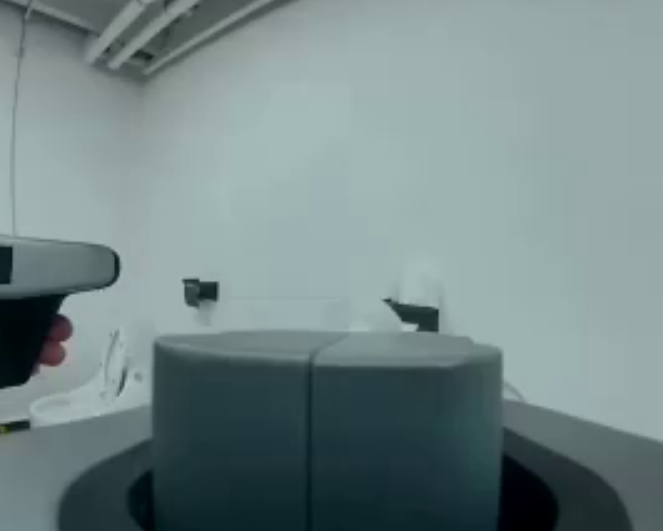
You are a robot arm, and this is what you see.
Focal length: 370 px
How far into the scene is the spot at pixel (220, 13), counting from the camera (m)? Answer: Looks like 1.791 metres.
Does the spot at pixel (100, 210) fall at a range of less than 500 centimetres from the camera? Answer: Yes
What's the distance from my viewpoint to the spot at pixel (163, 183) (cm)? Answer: 209.8 centimetres, roughly.
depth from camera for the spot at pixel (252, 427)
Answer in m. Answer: I'd estimate 0.066 metres.
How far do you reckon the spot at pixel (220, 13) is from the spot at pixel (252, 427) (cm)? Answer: Around 232.6 centimetres.
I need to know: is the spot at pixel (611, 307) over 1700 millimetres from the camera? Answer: No
